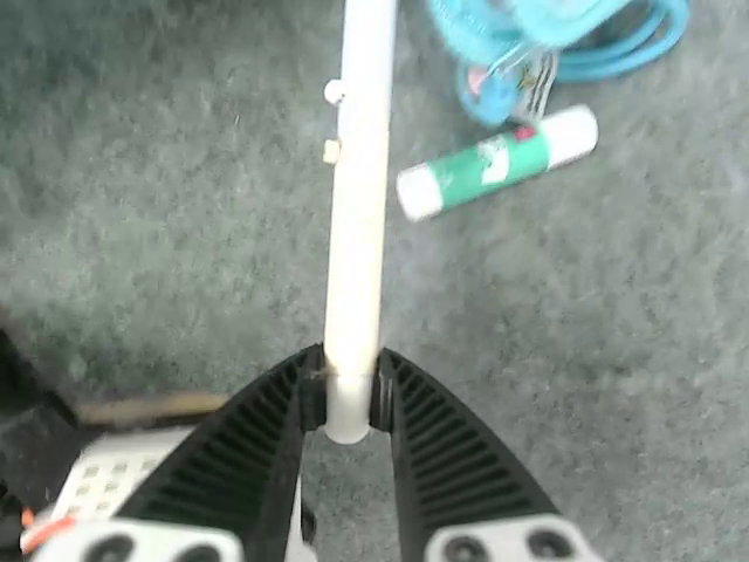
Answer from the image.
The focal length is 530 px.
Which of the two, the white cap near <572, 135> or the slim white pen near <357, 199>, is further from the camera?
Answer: the white cap
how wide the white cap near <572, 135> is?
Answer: 2.4 centimetres
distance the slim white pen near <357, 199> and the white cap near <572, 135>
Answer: 14.7 centimetres
